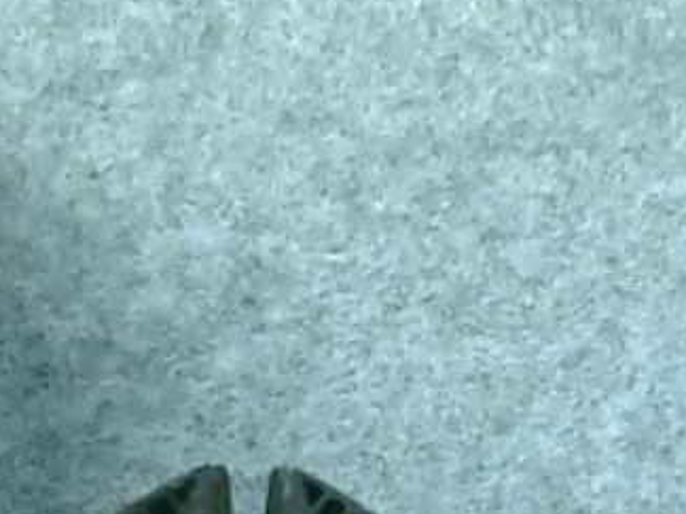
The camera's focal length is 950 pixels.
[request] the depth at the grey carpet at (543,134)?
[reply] 20.4 cm
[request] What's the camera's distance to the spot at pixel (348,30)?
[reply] 20.2 cm
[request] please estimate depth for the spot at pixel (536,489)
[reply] 19.1 cm
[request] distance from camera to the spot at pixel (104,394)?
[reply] 18.1 cm
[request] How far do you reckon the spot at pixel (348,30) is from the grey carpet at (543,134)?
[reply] 4.6 cm
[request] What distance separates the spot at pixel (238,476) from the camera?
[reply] 18.2 cm
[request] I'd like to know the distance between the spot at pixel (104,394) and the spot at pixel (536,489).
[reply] 8.8 cm
